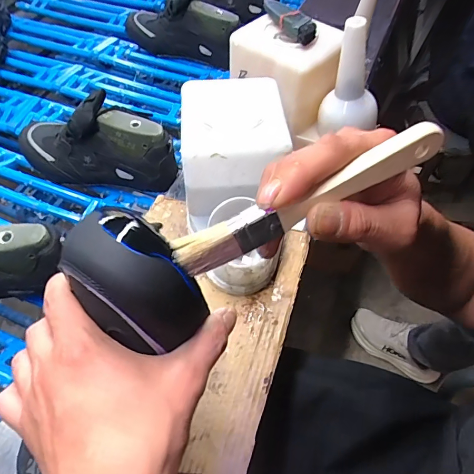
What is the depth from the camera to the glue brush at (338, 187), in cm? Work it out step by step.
Opposite edges: (174, 261), (444, 133)
Actual span across the line of sight ≈ 16.7 cm
Span in the image = √((444 − 174)² + (261 − 133)²) = 299 px
Focal length ≈ 380 px
Depth = focal length × actual span / span in the image = 380 × 16.7 / 299 = 21.2 cm
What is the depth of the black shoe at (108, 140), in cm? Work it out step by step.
Opposite edges: (18, 137), (174, 152)
Actual span across the line of sight ≈ 25.4 cm
Span in the image = √((174 − 18)² + (152 − 137)²) = 157 px
Depth = focal length × actual span / span in the image = 380 × 25.4 / 157 = 61.5 cm
